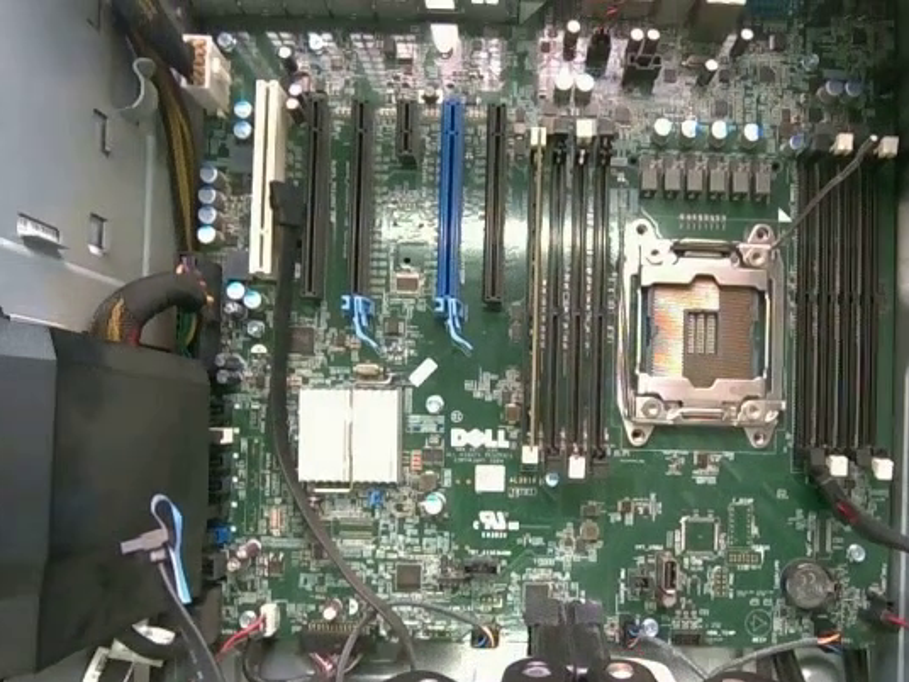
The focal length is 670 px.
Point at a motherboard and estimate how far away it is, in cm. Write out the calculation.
Pixel: (575, 374)
Edges: (225, 318), (893, 326)
Size in the image = sqrt((893 - 225)^2 + (326 - 318)^2) = 668 px
Real size ≈ 30.8 cm
Distance from the camera = focal length * real size / size in the image = 670 * 30.8 / 668 = 30.9 cm
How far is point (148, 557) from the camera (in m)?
0.207
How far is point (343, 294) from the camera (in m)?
0.305
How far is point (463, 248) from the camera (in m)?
0.306
